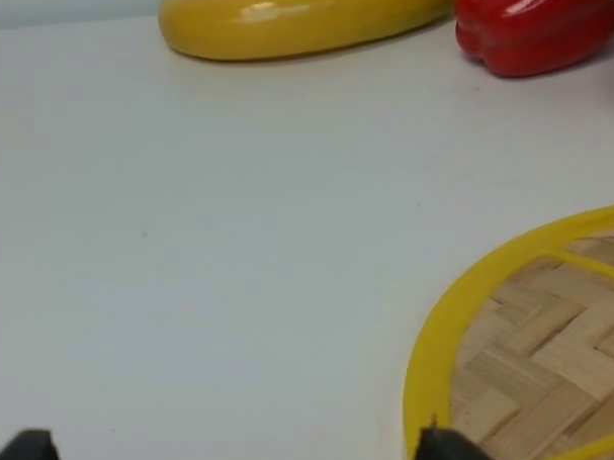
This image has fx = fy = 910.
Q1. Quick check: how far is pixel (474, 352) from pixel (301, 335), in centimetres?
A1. 6.2

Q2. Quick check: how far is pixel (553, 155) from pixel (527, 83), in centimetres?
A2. 6.6

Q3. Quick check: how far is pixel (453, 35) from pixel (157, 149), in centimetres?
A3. 18.0

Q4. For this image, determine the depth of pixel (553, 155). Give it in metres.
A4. 0.409

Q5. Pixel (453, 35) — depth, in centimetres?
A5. 50.9

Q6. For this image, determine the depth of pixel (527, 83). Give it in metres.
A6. 0.462

